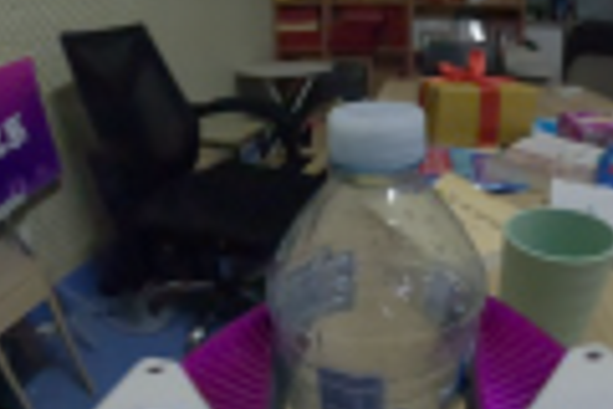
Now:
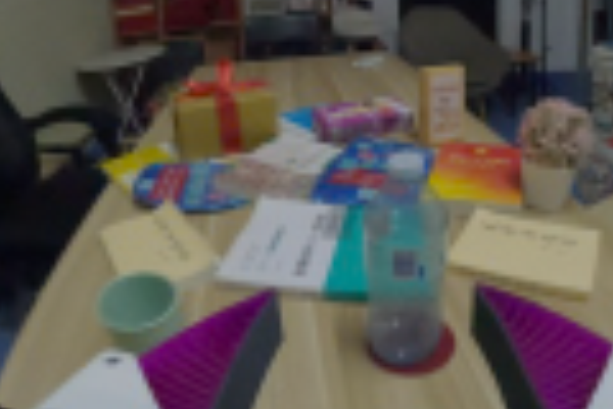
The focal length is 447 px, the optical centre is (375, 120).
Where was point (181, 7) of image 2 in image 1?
[348, 29]
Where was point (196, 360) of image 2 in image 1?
on the gripper
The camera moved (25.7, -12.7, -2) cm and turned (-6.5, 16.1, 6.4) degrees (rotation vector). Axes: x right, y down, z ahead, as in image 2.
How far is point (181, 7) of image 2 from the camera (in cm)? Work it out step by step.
Same point in image 1: (348, 29)
Lens distortion: too large to triangulate
Depth ~ 310.8 cm
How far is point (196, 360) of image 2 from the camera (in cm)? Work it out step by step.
Same point in image 1: it moves with the camera, so can't triangulate
Depth ~ 9.9 cm
